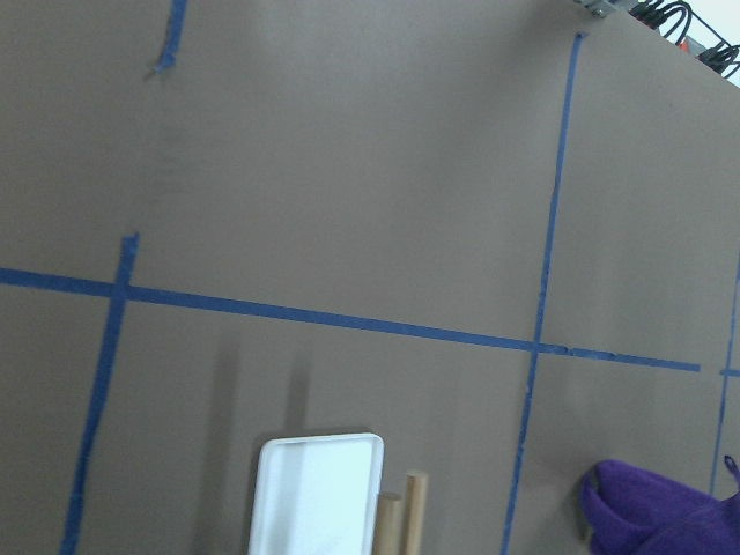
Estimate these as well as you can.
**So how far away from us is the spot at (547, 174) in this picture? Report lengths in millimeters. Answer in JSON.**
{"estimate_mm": 567}

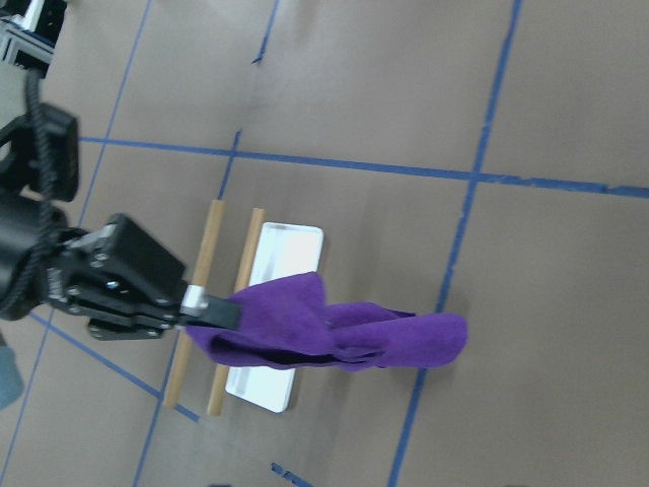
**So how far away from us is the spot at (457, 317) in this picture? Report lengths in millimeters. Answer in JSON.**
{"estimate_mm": 456}

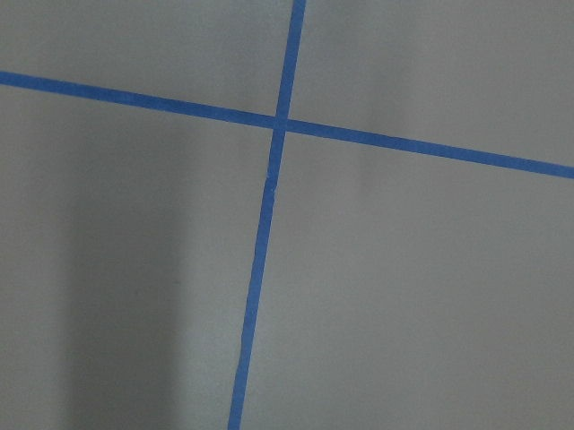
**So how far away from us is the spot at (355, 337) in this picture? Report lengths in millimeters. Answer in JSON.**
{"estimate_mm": 347}

